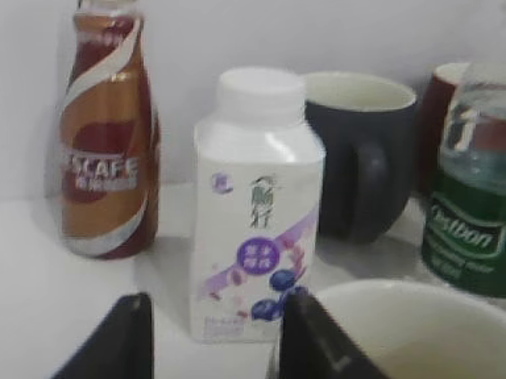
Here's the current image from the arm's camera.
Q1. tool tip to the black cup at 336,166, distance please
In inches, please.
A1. About 10.3 in

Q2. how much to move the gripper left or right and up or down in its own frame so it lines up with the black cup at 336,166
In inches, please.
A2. Right 2.8 in / down 2.2 in

